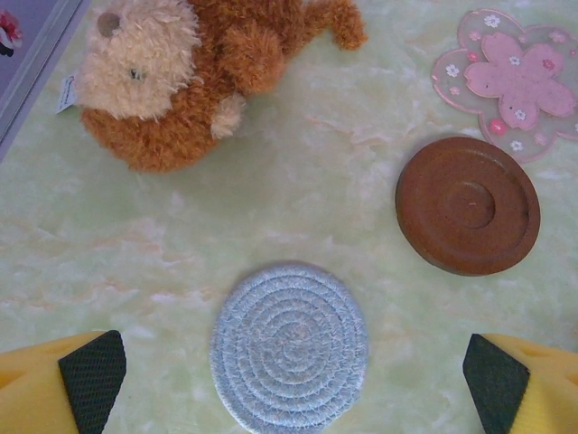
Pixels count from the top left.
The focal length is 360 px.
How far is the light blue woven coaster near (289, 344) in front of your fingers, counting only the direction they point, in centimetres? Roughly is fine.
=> Approximately 9 centimetres.
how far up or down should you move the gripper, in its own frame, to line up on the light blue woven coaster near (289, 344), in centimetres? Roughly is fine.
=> In the tool frame, the vertical correction needed to align with the light blue woven coaster near (289, 344) is 11 centimetres down.
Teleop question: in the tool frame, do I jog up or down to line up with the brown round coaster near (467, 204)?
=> To aim directly at the brown round coaster near (467, 204), the end effector must shift, in its own frame, down.
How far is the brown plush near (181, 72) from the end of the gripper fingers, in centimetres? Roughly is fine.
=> About 16 centimetres straight-line.
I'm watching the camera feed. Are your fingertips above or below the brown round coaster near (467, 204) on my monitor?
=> In the photo, the fingertips are below the brown round coaster near (467, 204).
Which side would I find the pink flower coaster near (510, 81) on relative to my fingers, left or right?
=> Right, no doubt.
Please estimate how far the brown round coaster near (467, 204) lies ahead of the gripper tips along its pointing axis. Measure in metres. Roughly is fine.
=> 0.18 metres along the approach axis.
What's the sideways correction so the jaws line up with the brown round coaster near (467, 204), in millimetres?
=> For the brown round coaster near (467, 204): 133 millimetres to the right.
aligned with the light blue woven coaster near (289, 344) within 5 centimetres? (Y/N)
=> N.
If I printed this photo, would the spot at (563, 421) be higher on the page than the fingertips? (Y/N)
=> N.
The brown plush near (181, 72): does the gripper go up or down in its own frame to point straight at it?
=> In the gripper's frame, the vertical direction toward the brown plush near (181, 72) is up.
